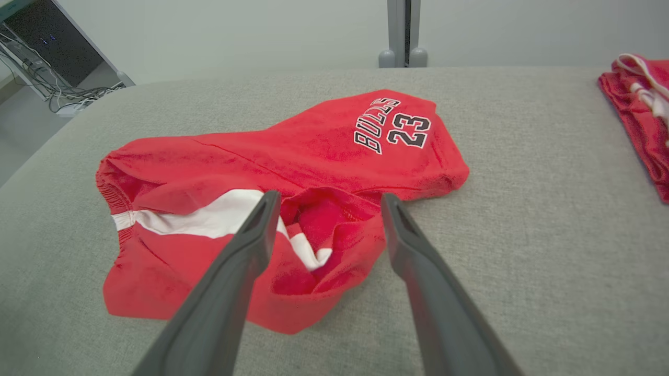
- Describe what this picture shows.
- Two dark gripper fingers reach over a crumpled red piece of clothing with printed lettering on a grey-green surface, with more red fabric at the right edge and cables at the upper left.
- For this image, is point (313, 199) less than 120 mm away from the camera?
- nope
- Let me know the depth of point (249, 141).
- 216 mm
- How far into the scene is point (398, 290), counting from the camera?
- 170 mm
- depth from camera for the garment at (293, 172)
- 199 mm
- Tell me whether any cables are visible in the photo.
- Yes, at the upper left.
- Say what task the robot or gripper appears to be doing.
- It seems to be handling or folding clothing on a table.
